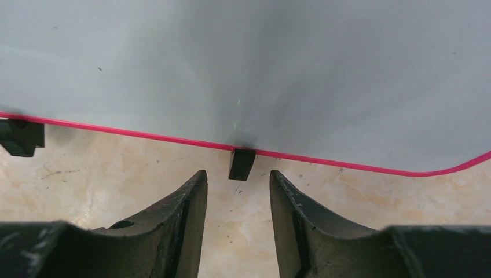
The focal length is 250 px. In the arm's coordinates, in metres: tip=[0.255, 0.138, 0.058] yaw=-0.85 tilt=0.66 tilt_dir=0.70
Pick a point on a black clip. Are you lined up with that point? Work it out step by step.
Black clip: pixel (241, 163)
Where the gripper would land if lowered straight down: (239, 157)
Offset right in the picture: about 0.002 m
Offset up in the picture: about -0.005 m
Picture right, in the arm's axes = (cos(yaw), sin(yaw)) = (cos(-0.85), sin(-0.85)) = (0.660, -0.751)
Picture up, in the arm's axes = (-sin(yaw), cos(yaw)) = (0.751, 0.660)
Move = offset right * picture right + offset up * picture up = 0.002 * (0.660, -0.751) + (-0.005) * (0.751, 0.660) = (-0.002, -0.005) m
Target = tip + move = (0.255, 0.138) + (-0.002, -0.005) = (0.253, 0.133) m
Length of the move = sqrt((-0.002)^2 + (-0.005)^2) = 0.005 m
Lined up (within 0.02 m)? 0.005 < 0.02, so yes
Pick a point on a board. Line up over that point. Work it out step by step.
Board: pixel (243, 63)
Where the gripper would land if lowered straight down: (239, 157)
Offset right in the picture: about 0.002 m
Offset up in the picture: about 0.066 m
Picture right, in the arm's axes = (cos(yaw), sin(yaw)) = (cos(-0.85), sin(-0.85)) = (0.660, -0.751)
Picture up, in the arm's axes = (-sin(yaw), cos(yaw)) = (0.751, 0.660)
Move = offset right * picture right + offset up * picture up = 0.002 * (0.660, -0.751) + 0.066 * (0.751, 0.660) = (0.051, 0.042) m
Target = tip + move = (0.255, 0.138) + (0.051, 0.042) = (0.306, 0.180) m
Length of the move = sqrt(0.051^2 + 0.042^2) = 0.066 m
Lined up already (within 0.02 m)? 0.066 >= 0.02, so no
